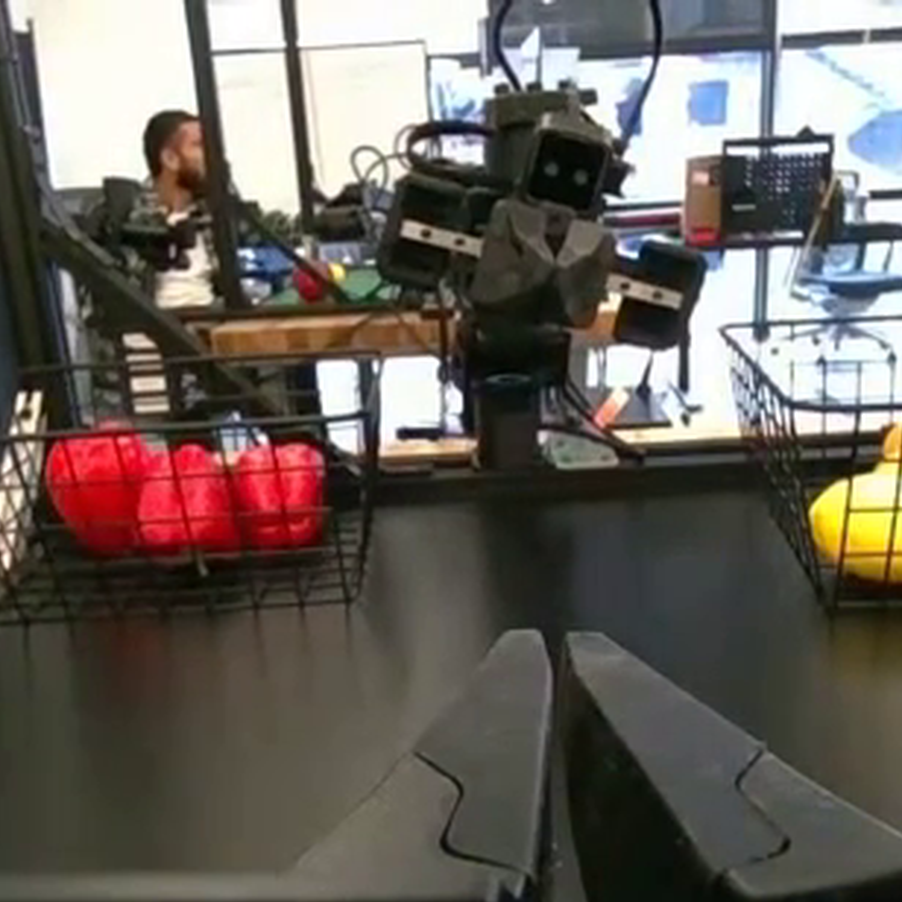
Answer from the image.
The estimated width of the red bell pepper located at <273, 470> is six centimetres.
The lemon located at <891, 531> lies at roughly fifty-four centimetres from the camera.
